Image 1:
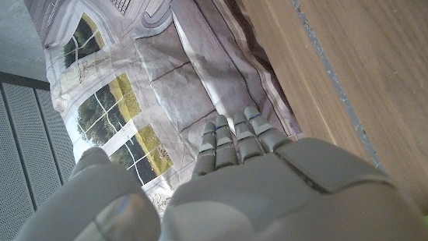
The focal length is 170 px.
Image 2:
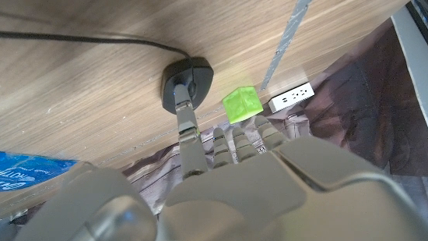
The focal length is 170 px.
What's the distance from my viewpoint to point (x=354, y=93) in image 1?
24 cm

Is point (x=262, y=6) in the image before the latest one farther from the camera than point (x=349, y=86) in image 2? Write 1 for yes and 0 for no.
0

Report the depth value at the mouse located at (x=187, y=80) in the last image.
18 cm

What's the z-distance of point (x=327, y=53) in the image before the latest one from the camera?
26 cm

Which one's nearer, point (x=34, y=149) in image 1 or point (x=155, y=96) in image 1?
Point (x=155, y=96) in image 1

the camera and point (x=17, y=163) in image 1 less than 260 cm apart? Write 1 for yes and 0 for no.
1

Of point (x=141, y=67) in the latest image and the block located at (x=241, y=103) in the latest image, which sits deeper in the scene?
The block located at (x=241, y=103) in the latest image

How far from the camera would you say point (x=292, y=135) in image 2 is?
67 cm

